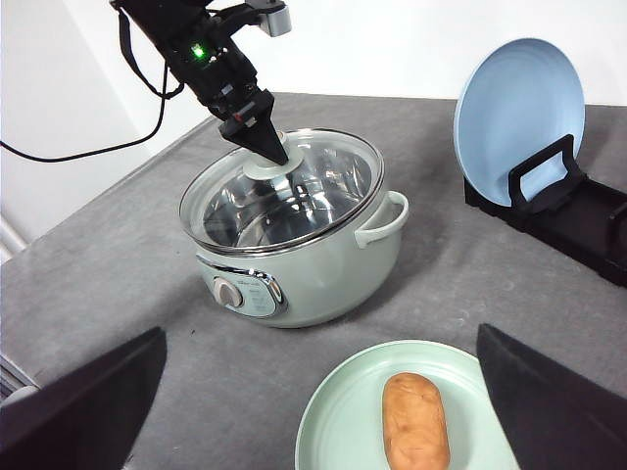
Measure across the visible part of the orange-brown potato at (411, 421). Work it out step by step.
Real size ~ 5.0 cm
Endpoints: (383, 421), (445, 421)
Size in the image = 445 - 383 = 62 px
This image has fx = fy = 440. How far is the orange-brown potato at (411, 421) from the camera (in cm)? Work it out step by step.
Depth = focal length * real size / size in the image = 440 * 5.0 / 62 = 35.5 cm
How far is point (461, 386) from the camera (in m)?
0.413
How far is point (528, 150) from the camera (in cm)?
57.5
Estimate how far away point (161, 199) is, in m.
0.849
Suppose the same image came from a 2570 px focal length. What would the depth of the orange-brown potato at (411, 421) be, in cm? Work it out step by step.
Depth = focal length * real size / size in the image = 2570 * 5.0 / 62 = 207.3 cm
